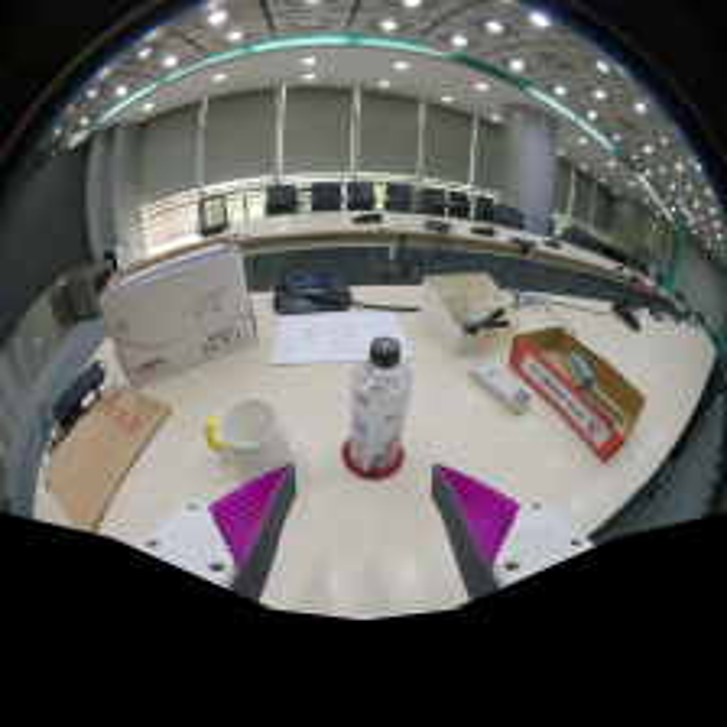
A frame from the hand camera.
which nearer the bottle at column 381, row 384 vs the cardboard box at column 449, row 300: bottle
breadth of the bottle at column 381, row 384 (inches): 2.3
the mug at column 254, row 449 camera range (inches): 11.9
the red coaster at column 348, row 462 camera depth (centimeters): 38.5
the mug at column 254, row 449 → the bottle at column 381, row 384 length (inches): 6.6
